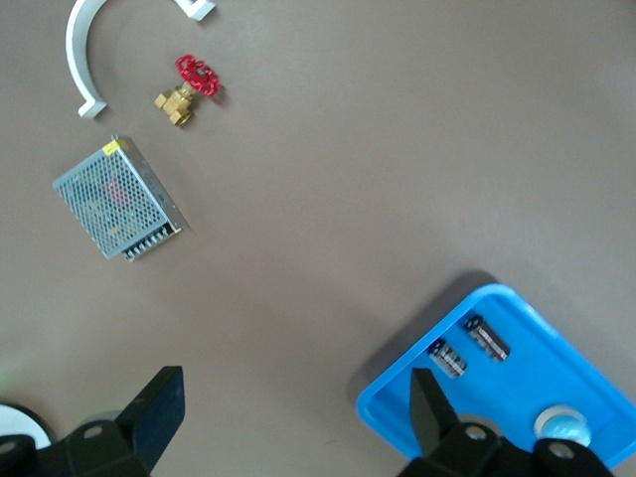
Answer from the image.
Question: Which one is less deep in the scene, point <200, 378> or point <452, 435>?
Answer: point <452, 435>

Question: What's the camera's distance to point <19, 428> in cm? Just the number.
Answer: 57

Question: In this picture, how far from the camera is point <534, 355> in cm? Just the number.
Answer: 52

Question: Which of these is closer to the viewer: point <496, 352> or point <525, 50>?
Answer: point <525, 50>

